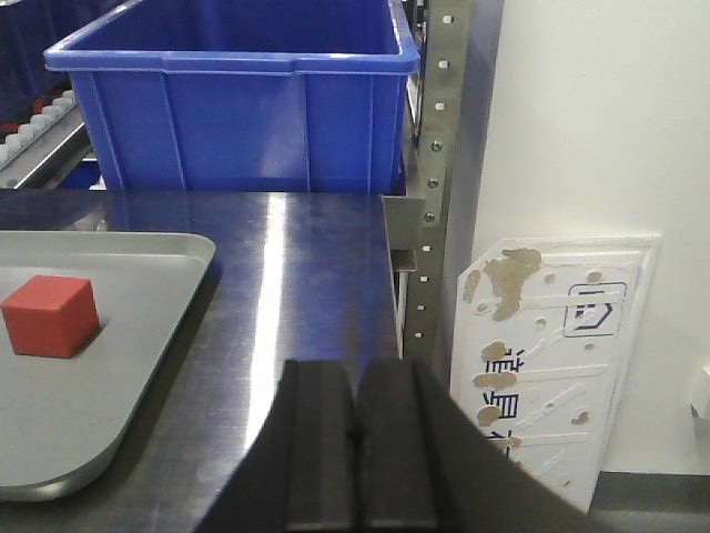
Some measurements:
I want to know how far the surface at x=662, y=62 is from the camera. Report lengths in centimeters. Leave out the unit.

74.0

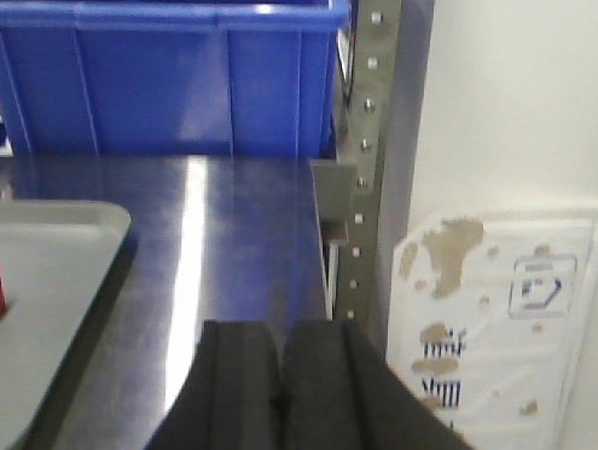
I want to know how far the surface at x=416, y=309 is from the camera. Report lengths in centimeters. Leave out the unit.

92.0

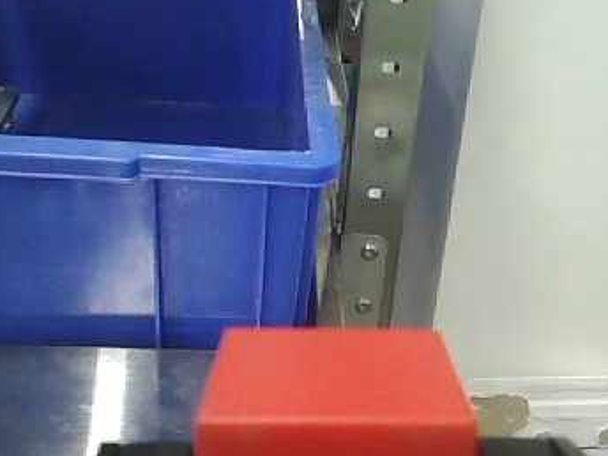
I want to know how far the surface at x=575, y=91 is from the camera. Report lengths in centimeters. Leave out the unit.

74.6

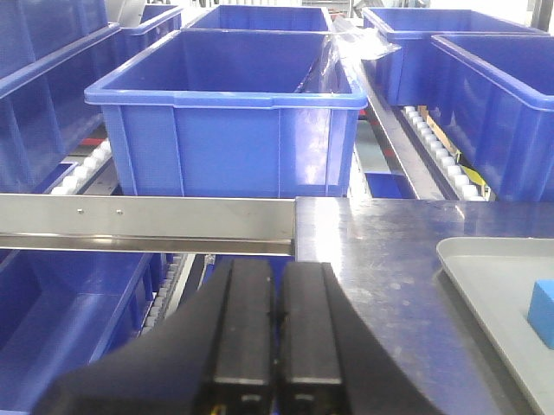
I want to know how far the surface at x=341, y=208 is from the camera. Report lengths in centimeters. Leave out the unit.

52.1

